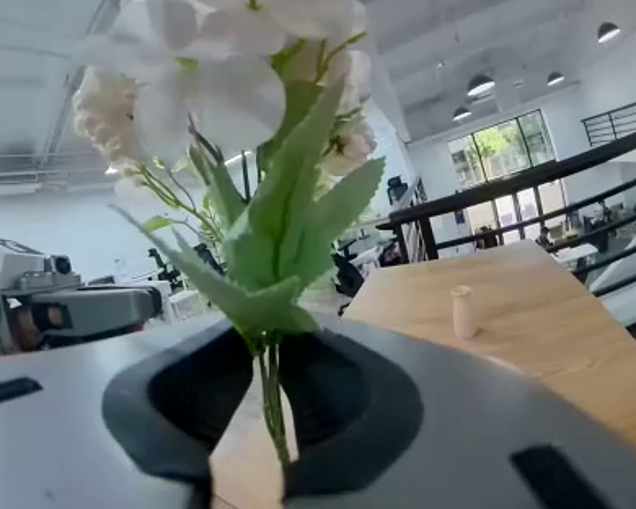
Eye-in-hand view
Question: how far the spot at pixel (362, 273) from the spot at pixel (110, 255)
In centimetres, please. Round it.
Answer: 519 centimetres

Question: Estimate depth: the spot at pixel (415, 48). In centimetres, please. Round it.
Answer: 374 centimetres

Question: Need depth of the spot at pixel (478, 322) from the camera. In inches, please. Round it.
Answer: 27 inches

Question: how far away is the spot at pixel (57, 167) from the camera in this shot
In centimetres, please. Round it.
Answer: 280 centimetres

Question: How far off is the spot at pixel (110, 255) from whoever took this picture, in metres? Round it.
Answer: 4.24 metres

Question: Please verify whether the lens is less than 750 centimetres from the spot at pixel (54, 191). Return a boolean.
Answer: true

